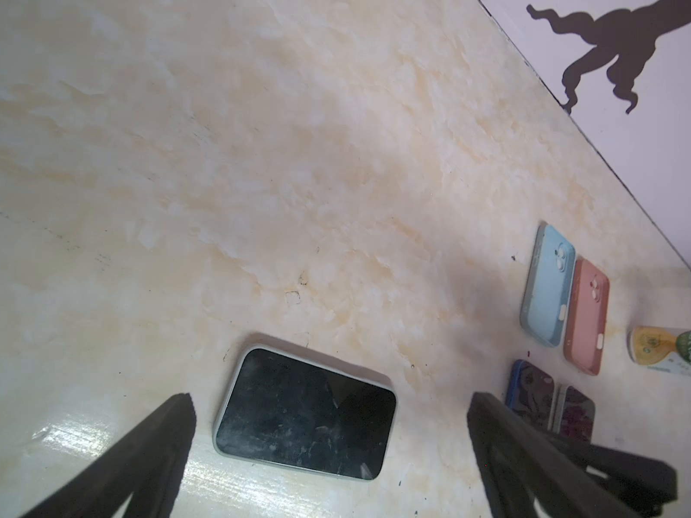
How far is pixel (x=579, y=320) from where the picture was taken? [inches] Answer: 17.6
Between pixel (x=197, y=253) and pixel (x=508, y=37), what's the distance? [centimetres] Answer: 56.3
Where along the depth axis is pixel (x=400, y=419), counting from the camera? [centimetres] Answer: 29.1
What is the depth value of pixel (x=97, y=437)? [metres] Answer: 0.179
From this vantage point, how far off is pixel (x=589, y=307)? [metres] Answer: 0.463
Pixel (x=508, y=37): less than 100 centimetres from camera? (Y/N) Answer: Y
